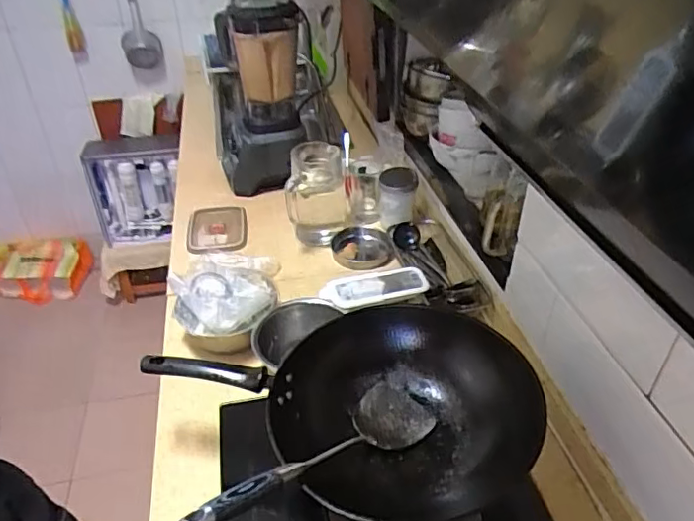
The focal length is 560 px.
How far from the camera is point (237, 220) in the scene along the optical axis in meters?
1.305

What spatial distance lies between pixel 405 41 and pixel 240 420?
86.1 cm

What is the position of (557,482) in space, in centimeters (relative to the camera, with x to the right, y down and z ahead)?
(28.4, 30.0, 74.9)

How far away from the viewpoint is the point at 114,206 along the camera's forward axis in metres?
2.004

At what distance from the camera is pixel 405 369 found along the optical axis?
782 mm

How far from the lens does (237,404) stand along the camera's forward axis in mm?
856

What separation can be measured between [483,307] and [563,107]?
425 millimetres

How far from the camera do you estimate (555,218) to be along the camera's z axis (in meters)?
1.046

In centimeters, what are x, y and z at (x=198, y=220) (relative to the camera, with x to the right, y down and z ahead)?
(-35.7, -9.6, 133.5)

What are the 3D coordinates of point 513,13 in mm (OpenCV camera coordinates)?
(307, -457, 1026)

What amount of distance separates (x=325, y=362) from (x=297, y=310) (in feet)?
0.549

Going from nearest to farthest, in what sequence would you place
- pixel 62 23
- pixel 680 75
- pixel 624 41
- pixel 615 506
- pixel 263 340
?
pixel 615 506
pixel 680 75
pixel 263 340
pixel 624 41
pixel 62 23

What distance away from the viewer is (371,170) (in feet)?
4.189

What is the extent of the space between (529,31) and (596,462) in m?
0.800

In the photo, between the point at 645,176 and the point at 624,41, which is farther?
the point at 624,41

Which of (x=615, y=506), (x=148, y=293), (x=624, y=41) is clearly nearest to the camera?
(x=615, y=506)

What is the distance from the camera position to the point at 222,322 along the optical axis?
889mm

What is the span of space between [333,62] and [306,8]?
0.633ft

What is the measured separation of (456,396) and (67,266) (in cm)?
182.9

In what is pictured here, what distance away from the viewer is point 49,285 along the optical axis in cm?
211.9

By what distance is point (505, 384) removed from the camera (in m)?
0.687

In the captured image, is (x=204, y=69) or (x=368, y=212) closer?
(x=368, y=212)

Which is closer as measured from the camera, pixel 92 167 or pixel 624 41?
pixel 624 41
